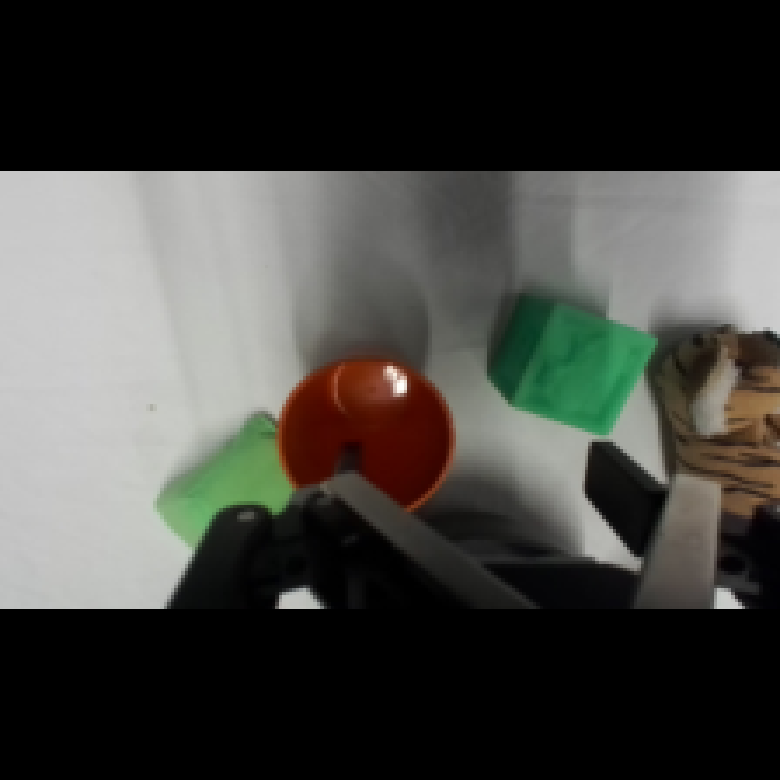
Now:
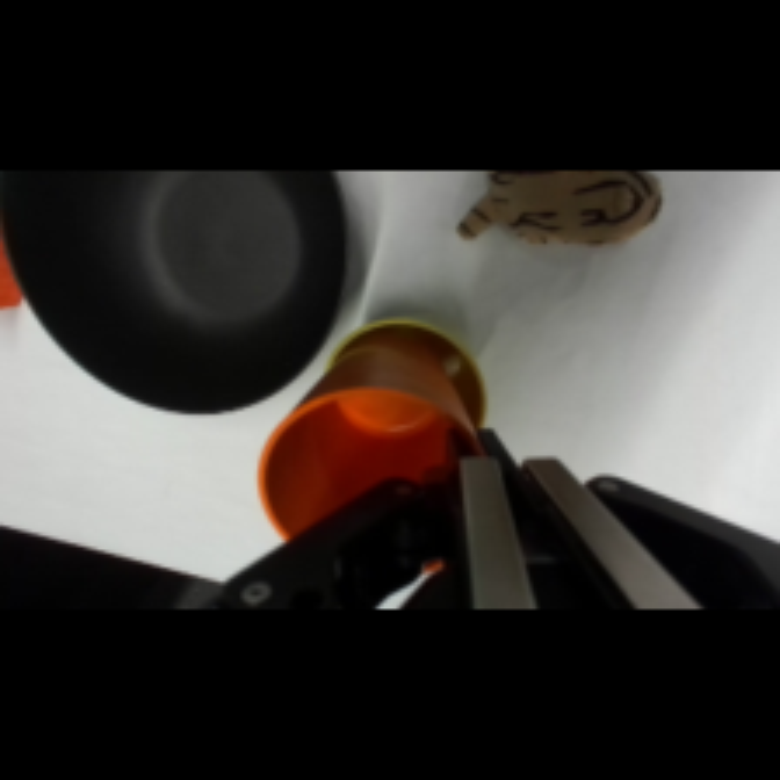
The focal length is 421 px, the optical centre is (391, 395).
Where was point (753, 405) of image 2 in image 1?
out of view
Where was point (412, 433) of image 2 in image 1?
out of view
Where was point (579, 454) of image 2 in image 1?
out of view
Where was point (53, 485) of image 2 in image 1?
out of view
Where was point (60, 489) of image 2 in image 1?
out of view
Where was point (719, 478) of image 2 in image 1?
out of view
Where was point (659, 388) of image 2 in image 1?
out of view
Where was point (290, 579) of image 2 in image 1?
on the gripper
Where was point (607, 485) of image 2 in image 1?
on the gripper
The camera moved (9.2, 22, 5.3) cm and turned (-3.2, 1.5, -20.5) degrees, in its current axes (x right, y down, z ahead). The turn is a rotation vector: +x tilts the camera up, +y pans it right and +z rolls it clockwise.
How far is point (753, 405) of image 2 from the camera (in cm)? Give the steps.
Same point in image 1: out of view, so can't triangulate
Estimated depth: about 26.3 cm
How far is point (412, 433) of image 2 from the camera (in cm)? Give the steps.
Same point in image 1: out of view, so can't triangulate
Estimated depth: about 21.6 cm
